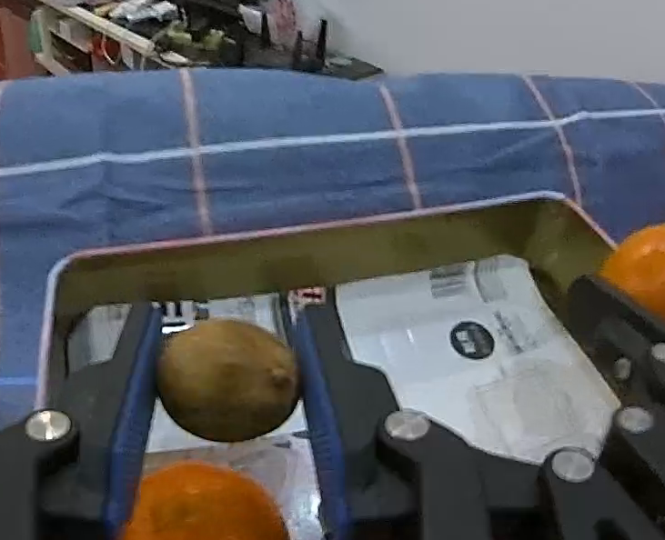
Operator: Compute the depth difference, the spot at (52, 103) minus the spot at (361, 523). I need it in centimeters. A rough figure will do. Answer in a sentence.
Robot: Relative to the spot at (361, 523), the spot at (52, 103) is further back by 14 centimetres.
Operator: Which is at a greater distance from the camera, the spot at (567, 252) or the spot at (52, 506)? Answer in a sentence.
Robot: Given the spot at (567, 252) and the spot at (52, 506), the farther one from the lens is the spot at (567, 252).
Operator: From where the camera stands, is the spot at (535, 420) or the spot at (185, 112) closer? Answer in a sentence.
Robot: Between the spot at (535, 420) and the spot at (185, 112), the lens is nearest to the spot at (535, 420).
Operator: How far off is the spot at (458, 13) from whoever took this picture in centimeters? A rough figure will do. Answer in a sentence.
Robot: The camera sees the spot at (458, 13) at a depth of 111 centimetres.
